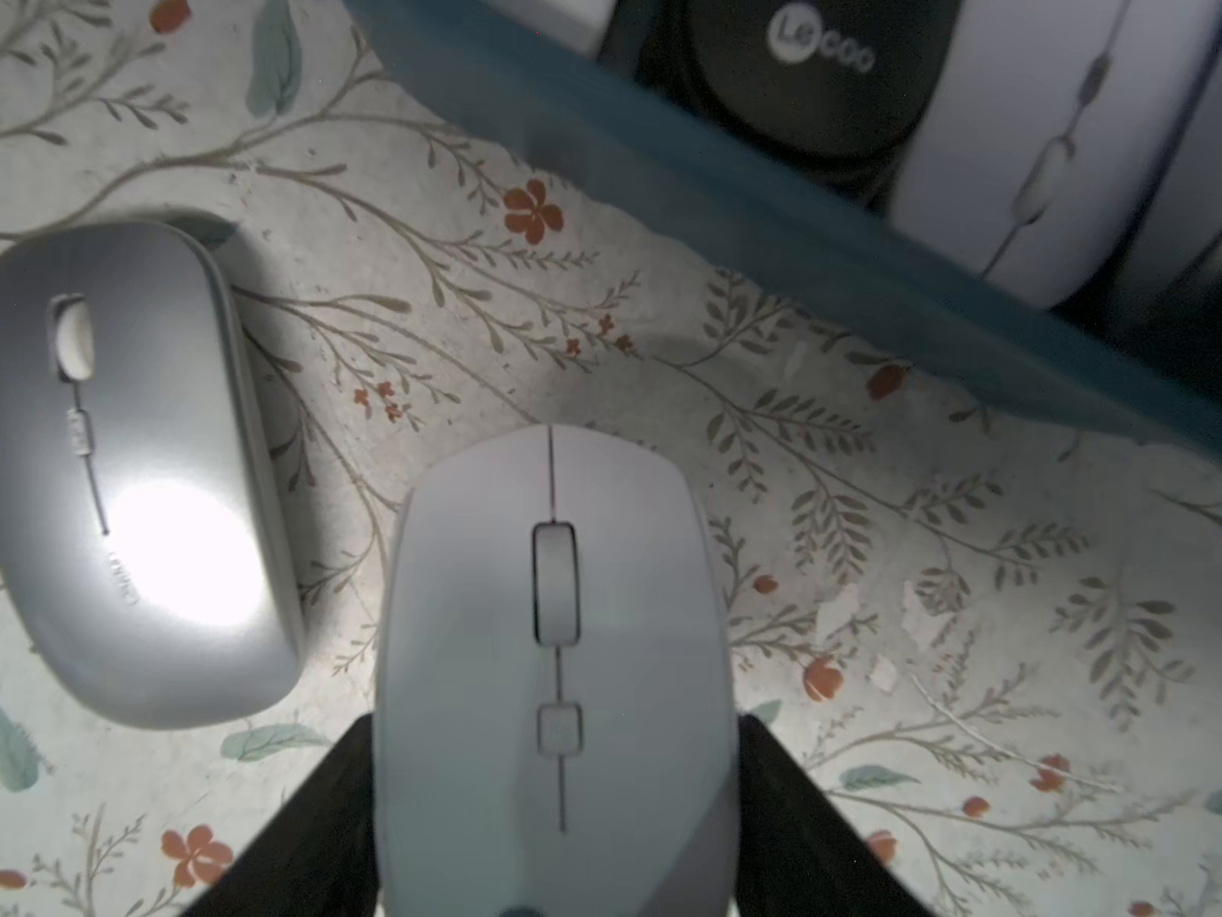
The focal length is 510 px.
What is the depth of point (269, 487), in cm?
12.0
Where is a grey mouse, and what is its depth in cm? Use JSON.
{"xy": [130, 507], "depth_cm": 10.5}
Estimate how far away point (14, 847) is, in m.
0.14
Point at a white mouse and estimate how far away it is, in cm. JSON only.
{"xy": [557, 746], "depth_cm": 7.6}
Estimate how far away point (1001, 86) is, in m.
0.10
